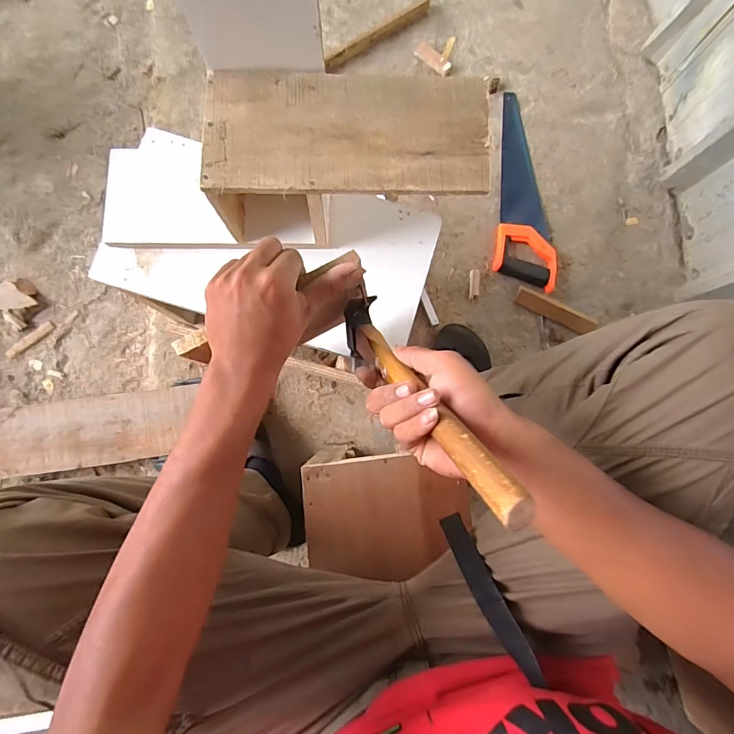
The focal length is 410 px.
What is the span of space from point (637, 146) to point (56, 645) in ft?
3.838

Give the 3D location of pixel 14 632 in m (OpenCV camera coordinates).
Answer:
(-0.247, 0.186, 0.288)

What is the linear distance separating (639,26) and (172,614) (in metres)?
1.305

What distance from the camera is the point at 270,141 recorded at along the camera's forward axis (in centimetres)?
41.4

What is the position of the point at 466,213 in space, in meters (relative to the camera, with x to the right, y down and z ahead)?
(0.197, -0.306, 0.820)

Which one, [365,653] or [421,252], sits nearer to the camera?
[365,653]

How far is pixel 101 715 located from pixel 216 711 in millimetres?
139

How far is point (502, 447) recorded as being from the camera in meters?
0.281

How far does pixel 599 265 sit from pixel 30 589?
0.946 metres

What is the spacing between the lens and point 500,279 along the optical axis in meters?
0.815

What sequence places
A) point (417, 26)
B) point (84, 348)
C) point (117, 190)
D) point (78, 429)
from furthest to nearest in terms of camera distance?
point (417, 26), point (84, 348), point (78, 429), point (117, 190)

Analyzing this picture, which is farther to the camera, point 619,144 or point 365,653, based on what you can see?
point 619,144

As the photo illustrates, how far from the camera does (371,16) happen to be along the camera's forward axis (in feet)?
2.905

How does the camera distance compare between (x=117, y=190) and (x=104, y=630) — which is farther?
(x=117, y=190)

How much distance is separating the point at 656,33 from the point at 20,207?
1.328m

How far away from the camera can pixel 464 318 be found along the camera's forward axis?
803 mm

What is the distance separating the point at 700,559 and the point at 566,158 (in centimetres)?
83.2

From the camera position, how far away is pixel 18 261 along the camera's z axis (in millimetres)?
813

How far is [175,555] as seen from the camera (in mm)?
284

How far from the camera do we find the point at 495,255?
0.822 meters

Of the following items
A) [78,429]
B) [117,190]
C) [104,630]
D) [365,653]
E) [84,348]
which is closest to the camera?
[104,630]

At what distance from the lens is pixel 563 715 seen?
26.9 centimetres

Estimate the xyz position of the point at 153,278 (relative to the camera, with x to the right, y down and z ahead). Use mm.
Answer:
(-280, -116, 540)
